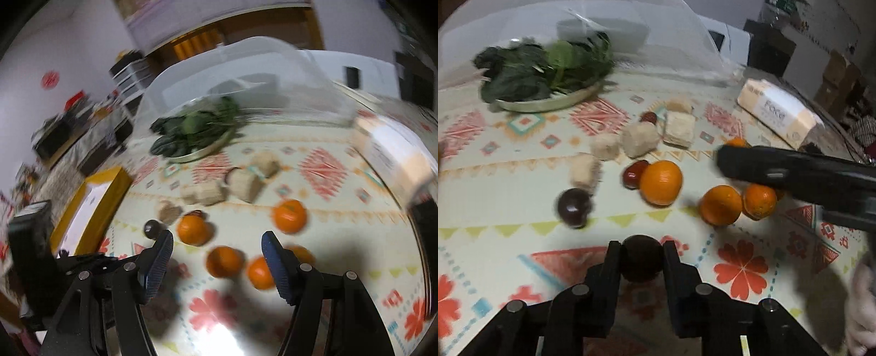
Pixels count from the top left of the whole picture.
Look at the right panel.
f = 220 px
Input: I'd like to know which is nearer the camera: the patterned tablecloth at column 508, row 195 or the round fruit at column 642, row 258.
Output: The round fruit
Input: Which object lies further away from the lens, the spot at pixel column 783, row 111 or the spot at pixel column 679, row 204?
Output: The spot at pixel column 783, row 111
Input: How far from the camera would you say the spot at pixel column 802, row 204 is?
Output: 8.9 inches
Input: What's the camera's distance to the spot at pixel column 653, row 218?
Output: 6.7 inches
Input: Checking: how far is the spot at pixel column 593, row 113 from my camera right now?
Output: 9.8 inches
